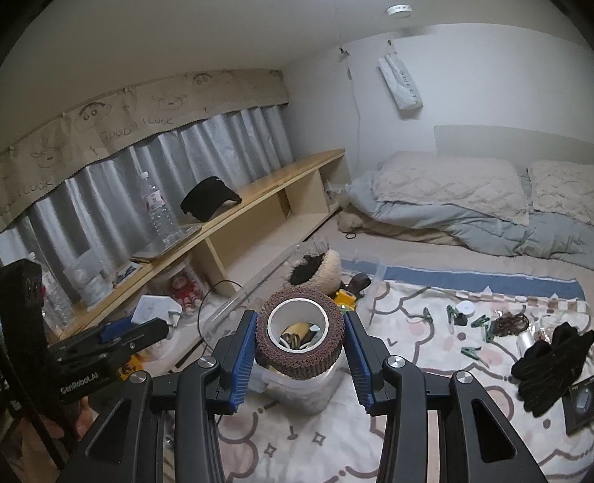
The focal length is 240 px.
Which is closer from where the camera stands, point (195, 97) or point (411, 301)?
point (411, 301)

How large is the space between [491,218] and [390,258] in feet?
1.428

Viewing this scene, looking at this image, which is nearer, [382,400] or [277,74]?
[382,400]

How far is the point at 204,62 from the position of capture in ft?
2.587

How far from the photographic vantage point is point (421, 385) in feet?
0.187

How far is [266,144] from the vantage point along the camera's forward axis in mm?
1273

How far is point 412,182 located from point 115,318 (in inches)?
45.74

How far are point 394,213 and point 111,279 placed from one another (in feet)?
3.380

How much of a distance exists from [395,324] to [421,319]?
0.072 meters

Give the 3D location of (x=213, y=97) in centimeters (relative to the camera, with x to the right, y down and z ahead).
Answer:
(-40.6, -70.3, 95.7)

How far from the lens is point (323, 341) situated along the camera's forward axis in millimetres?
96

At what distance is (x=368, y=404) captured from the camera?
60mm

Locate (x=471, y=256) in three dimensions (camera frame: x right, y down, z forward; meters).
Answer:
(0.627, 0.045, 0.689)

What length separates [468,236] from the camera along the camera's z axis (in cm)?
71.5

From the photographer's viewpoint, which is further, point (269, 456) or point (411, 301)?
point (411, 301)

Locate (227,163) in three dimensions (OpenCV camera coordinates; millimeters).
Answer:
(-335, -381, 1082)

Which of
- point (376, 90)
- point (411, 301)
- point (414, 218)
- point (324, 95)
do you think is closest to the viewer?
point (411, 301)

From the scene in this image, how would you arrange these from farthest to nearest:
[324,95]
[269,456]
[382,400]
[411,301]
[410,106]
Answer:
[324,95], [410,106], [411,301], [269,456], [382,400]

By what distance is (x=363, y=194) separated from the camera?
957mm

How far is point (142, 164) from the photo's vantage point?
2.525 ft

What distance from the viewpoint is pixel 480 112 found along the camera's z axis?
0.788 metres

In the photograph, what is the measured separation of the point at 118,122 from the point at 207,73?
1.680 ft

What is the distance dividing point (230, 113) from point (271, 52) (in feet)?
1.315
